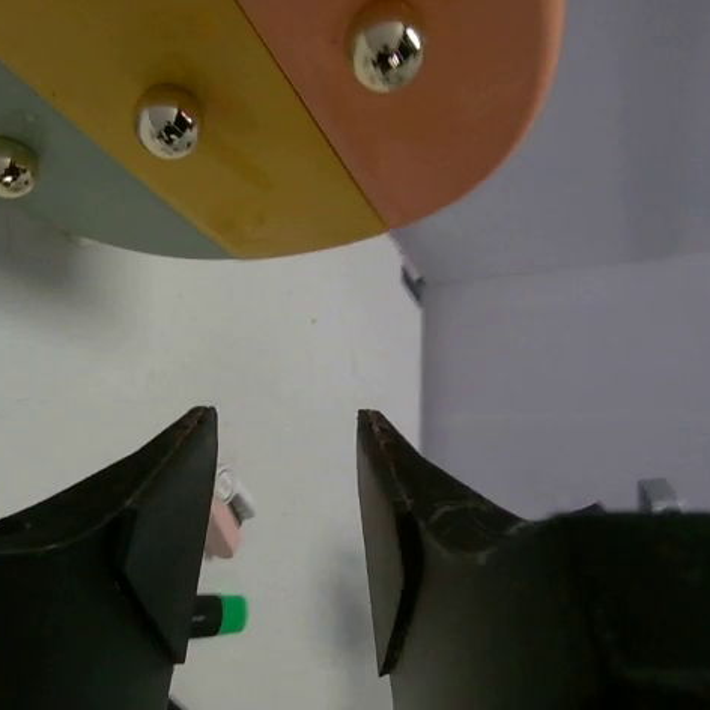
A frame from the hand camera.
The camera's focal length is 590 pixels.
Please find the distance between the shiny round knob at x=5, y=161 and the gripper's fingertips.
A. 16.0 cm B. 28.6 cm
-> A.
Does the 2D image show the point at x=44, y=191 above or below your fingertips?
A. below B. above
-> B.
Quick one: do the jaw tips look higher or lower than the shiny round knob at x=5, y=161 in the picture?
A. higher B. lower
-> B.
